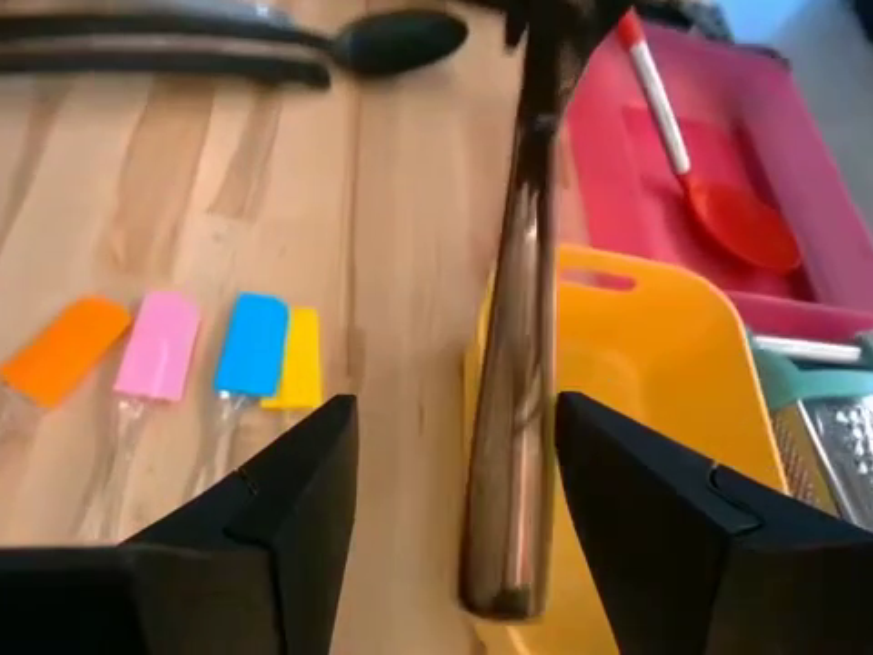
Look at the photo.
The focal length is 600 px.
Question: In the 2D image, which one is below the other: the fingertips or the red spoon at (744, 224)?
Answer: the fingertips

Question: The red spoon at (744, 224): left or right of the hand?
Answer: right

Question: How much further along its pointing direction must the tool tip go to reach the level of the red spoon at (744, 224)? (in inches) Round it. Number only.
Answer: 14

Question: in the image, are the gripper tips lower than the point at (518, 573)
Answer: no

